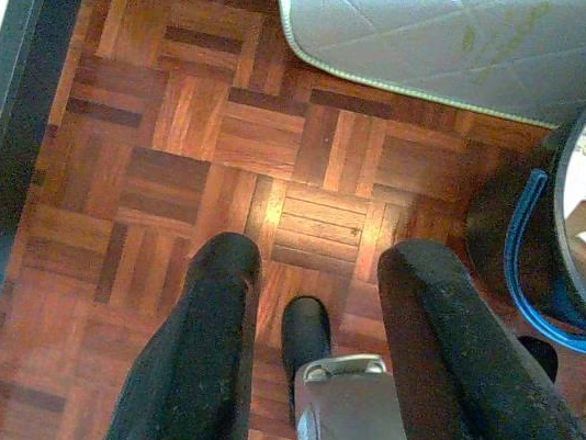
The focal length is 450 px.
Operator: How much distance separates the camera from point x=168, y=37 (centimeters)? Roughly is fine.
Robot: Its depth is about 68 centimeters.
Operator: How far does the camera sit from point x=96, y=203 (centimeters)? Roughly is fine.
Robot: Maybe 66 centimeters.
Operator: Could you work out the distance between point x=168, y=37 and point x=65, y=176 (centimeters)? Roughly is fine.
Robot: That's roughly 26 centimeters.
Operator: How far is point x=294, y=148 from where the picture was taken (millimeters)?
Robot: Somewhere near 666 millimeters.
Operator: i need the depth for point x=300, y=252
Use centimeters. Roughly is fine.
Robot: The depth is 65 centimeters.
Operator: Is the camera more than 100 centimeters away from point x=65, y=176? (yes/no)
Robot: no
